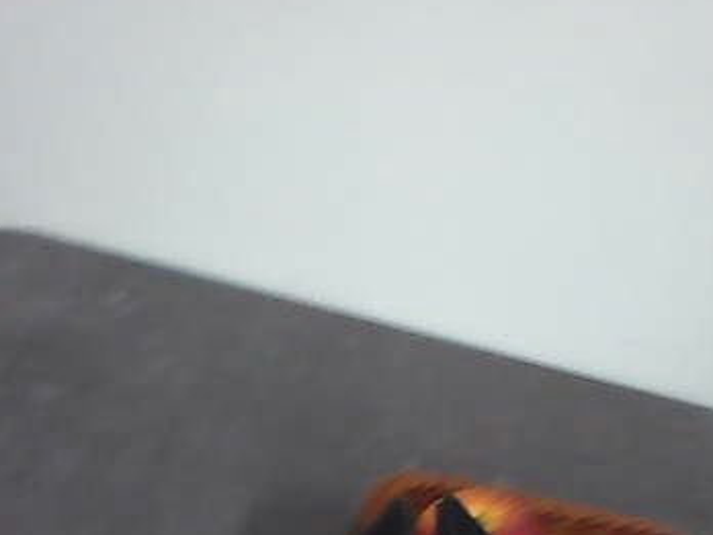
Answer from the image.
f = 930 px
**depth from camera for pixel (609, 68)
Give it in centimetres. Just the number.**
69.9

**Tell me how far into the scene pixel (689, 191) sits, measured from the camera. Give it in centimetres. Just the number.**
73.6

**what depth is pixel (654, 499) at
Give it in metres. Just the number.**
0.658

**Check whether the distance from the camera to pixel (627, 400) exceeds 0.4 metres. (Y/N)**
Y

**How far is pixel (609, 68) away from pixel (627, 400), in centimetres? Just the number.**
28.5

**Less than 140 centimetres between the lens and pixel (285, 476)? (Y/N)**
Y

